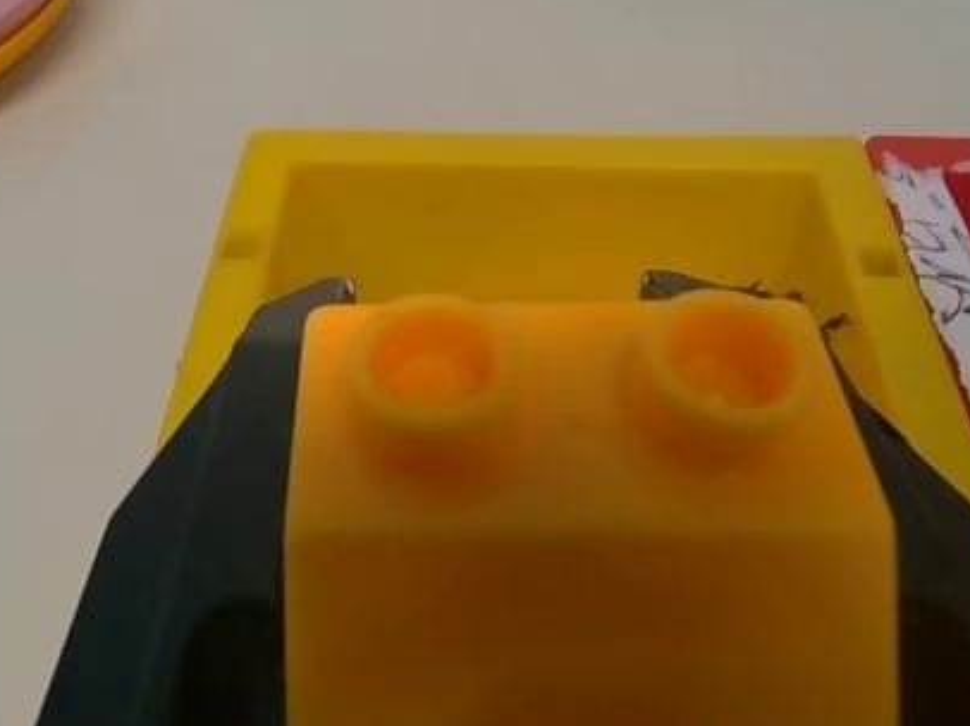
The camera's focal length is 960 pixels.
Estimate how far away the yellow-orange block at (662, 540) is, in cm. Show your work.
True size ≈ 3.7 cm
Edges: (287, 540), (892, 540)
Apparent size = 892 - 287 = 605 px
Depth = focal length * true size / apparent size = 960 * 3.7 / 605 = 5.9 cm
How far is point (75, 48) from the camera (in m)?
0.399
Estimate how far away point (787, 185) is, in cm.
19.6
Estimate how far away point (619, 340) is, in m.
0.067
